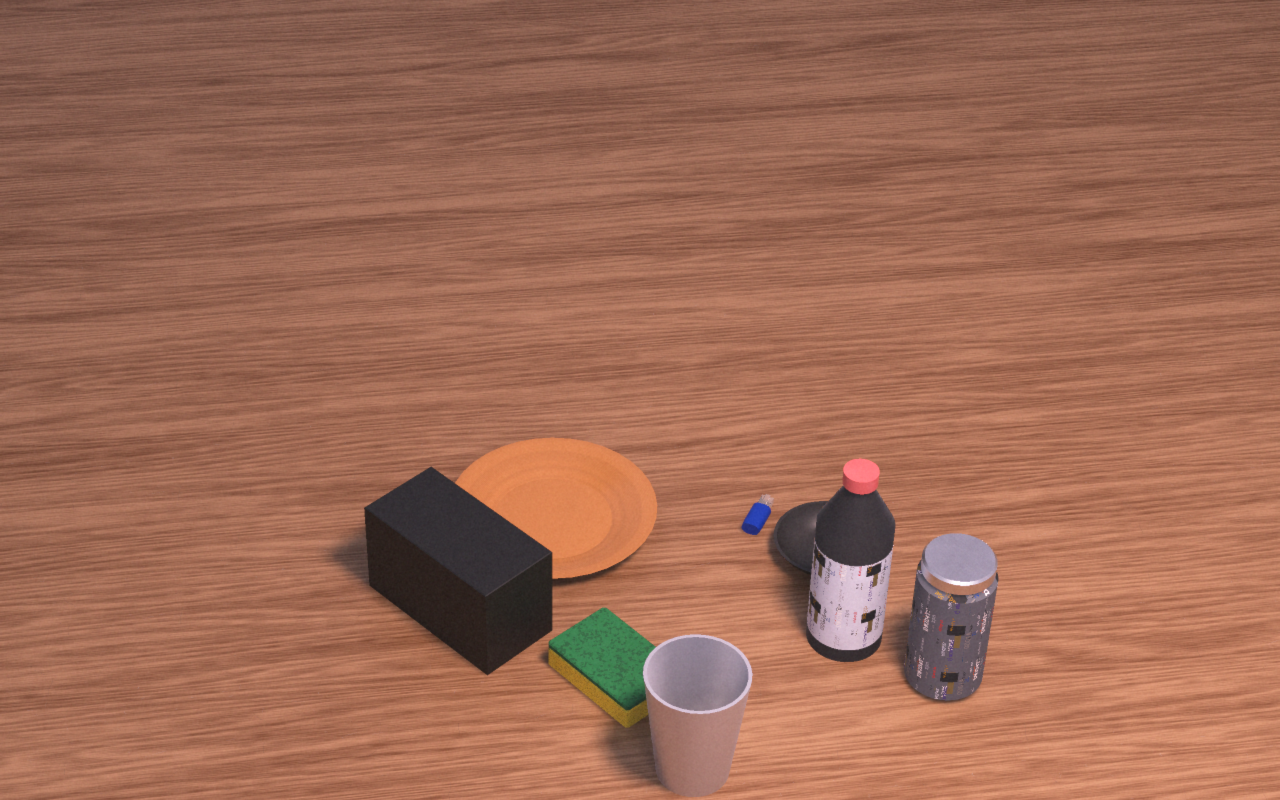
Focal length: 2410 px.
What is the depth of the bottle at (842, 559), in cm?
203.4
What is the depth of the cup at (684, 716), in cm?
193.3
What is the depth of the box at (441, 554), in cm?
210.0
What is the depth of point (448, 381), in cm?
238.4
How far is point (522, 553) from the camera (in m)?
2.057
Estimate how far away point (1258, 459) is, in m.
2.321
